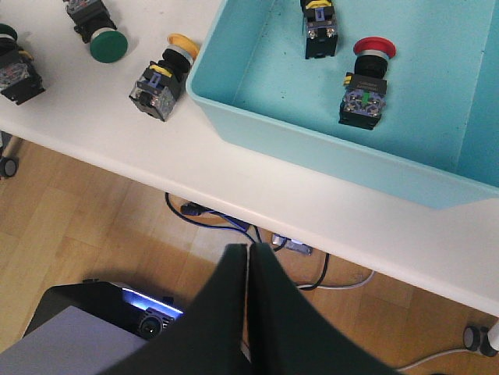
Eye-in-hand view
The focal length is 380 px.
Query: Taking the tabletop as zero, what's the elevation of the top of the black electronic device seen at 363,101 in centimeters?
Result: 4.3
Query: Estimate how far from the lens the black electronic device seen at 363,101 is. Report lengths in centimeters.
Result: 34.2
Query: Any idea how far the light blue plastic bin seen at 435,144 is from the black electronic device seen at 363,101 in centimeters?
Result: 8.3
